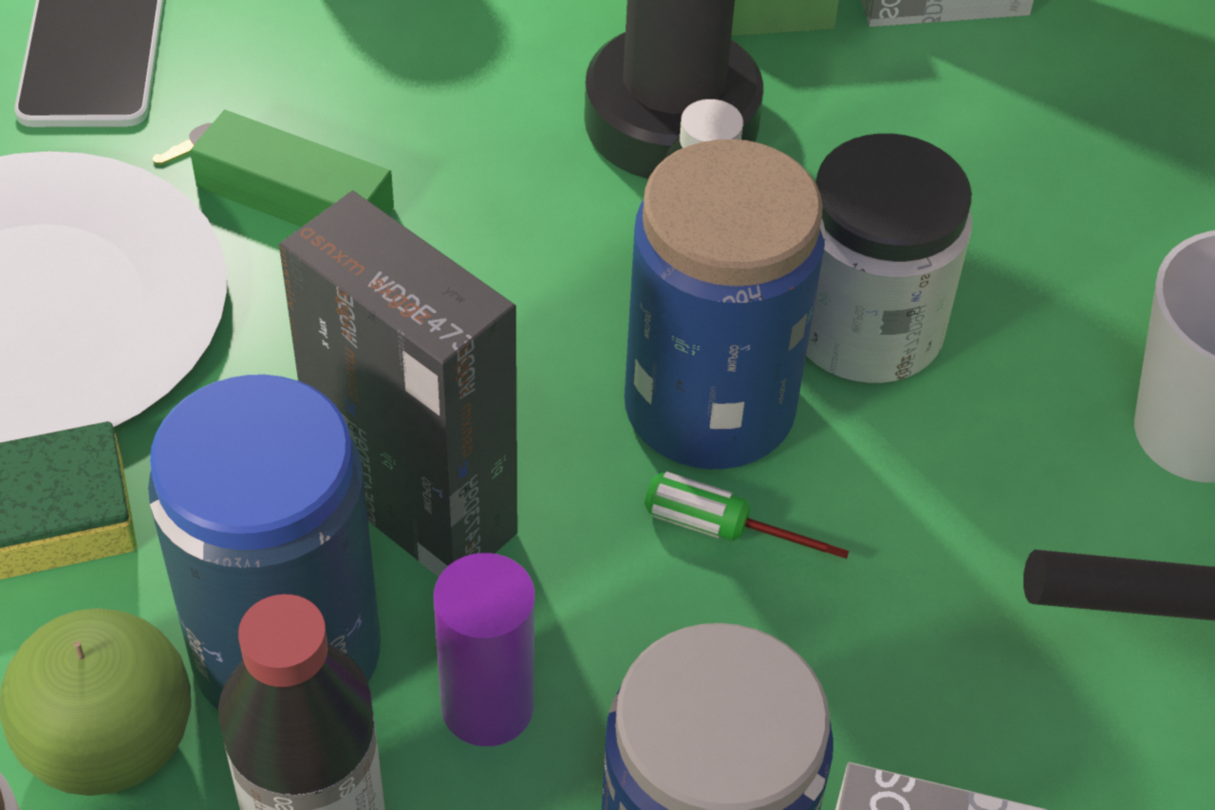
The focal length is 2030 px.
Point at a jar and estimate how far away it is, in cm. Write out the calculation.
Pixel: (718, 726)
Edges: (607, 716), (829, 716)
Span in pixels = 829 − 607 = 222 px
Physical span ≈ 8.7 cm
Distance = focal length × physical span ÷ span in pixels = 2030 × 8.7 ÷ 222 = 79.6 cm
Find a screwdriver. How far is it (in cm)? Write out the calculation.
Pixel: (715, 512)
Edges: (647, 490), (848, 554)
Span in pixels = √((848 − 647)² + (554 − 490)²) = 211 px
Physical span ≈ 9.7 cm
Distance = focal length × physical span ÷ span in pixels = 2030 × 9.7 ÷ 211 = 93.3 cm
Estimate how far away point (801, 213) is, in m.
0.876
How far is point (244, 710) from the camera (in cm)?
72.9
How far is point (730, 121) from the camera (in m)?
0.991
